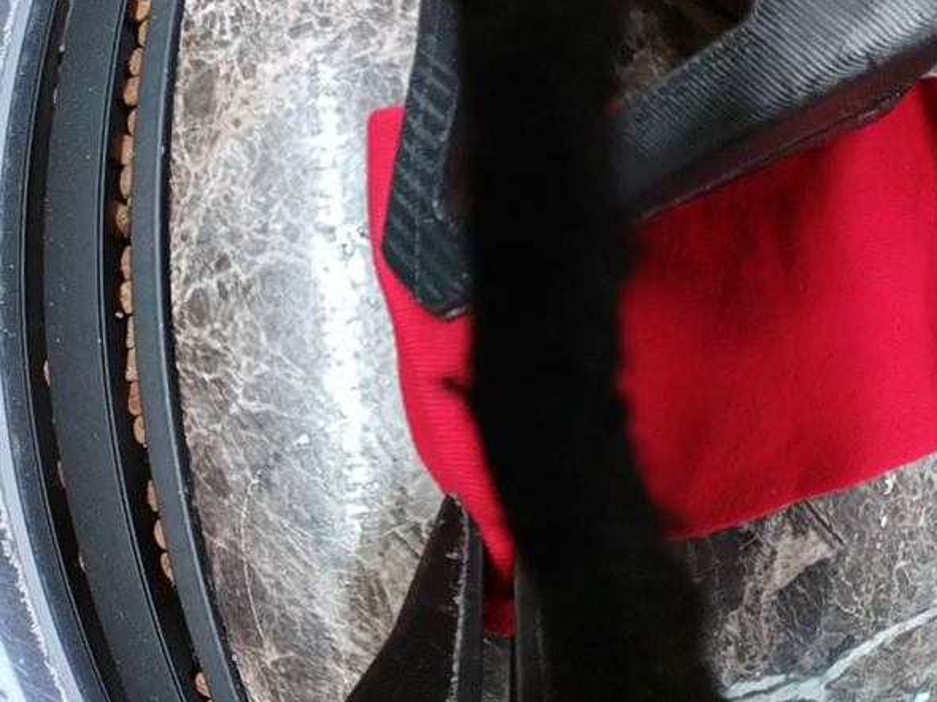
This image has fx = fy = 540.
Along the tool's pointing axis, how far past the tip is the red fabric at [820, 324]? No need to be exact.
3 cm
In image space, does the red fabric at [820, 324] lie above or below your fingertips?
Above
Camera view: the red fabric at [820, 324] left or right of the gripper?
Right
